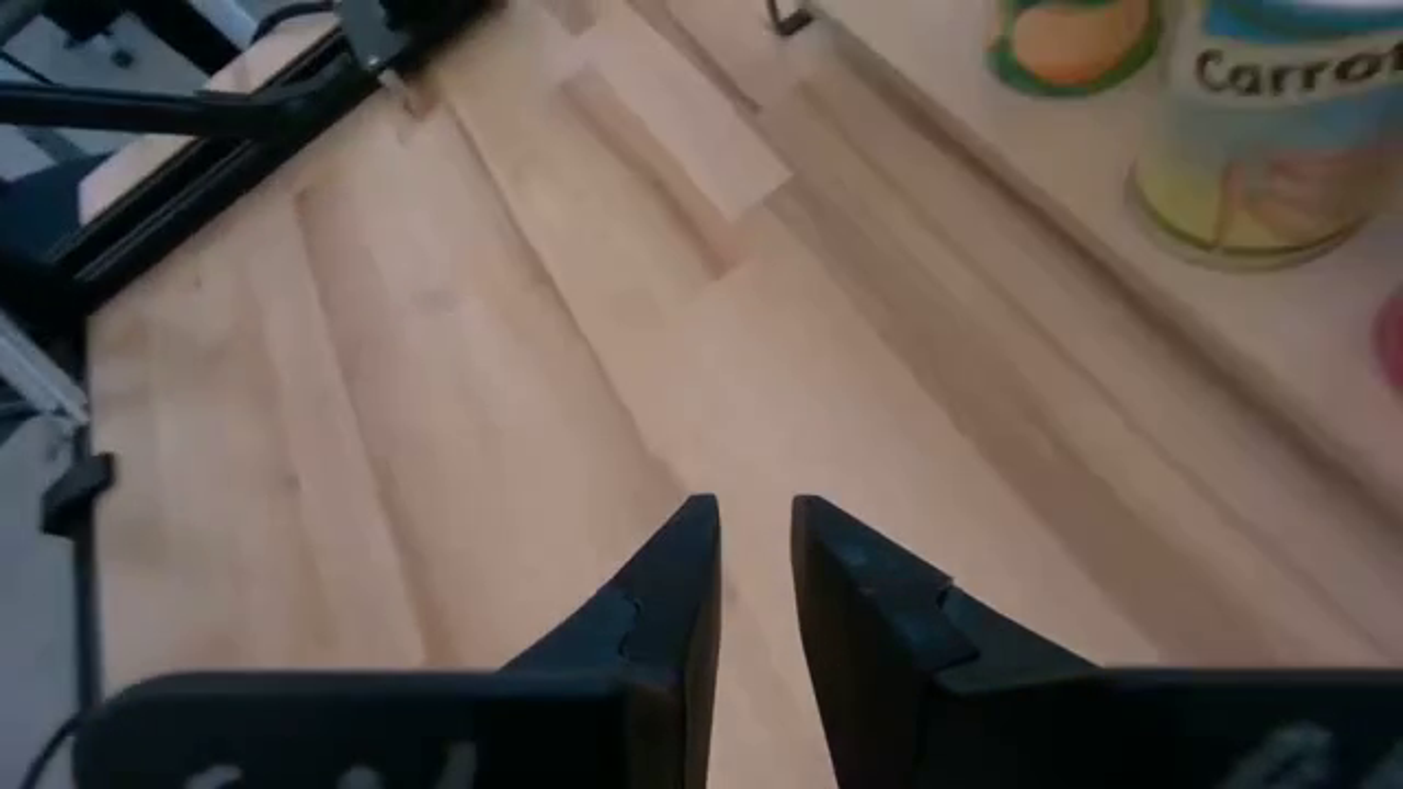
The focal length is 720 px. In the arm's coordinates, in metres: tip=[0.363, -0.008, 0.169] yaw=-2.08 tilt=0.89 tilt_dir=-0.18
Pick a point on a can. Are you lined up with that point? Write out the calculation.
Can: pixel (1263, 165)
Spot straight below the gripper: (910, 658)
Gap right in the picture ≈ 0.118 m
Gap up in the picture ≈ 0.109 m
Picture right, in the arm's axes = (cos(yaw), sin(yaw)) = (cos(-2.08), sin(-2.08)) = (-0.487, -0.873)
Picture up, in the arm's axes = (-sin(yaw), cos(yaw)) = (0.873, -0.487)
Move = gap right · picture right + gap up · picture up = 0.118 · (-0.487, -0.873) + 0.109 · (0.873, -0.487) = (0.038, -0.156) m
New position = tip + move = (0.363, -0.008) + (0.038, -0.156) = (0.401, -0.164) m
Distance to move = √(0.038² + (-0.156)²) = 0.161 m
Lined up (within 0.02 m)? 0.161 ≥ 0.02, so no
